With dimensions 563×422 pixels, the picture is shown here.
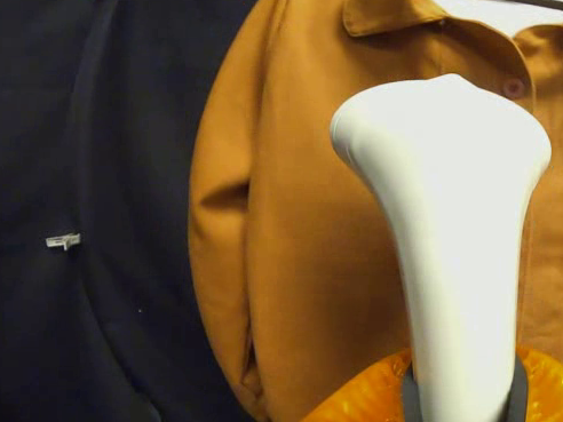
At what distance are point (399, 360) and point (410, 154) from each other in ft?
0.280

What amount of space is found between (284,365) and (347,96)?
0.803 ft

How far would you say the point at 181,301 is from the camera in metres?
0.839

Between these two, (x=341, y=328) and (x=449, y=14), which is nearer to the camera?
(x=449, y=14)

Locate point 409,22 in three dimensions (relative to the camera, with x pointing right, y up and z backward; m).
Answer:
(0.069, 0.138, -0.202)

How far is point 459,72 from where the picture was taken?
21.0 centimetres

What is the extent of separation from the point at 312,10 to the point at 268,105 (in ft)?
0.302

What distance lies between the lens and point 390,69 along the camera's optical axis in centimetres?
23.3

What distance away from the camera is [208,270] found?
1.001 feet

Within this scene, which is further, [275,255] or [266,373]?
[266,373]

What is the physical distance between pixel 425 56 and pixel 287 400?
0.338 meters

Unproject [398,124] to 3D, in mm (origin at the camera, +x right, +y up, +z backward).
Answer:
(36, 32, -112)

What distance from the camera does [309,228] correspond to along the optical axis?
10.47 inches

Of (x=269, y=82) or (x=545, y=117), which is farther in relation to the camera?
(x=269, y=82)

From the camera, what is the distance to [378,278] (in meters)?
0.252

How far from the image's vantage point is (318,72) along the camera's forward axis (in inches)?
9.95

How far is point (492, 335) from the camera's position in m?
0.092

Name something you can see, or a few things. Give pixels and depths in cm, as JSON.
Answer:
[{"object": "white steamer", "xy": [449, 221], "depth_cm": 10.1}]
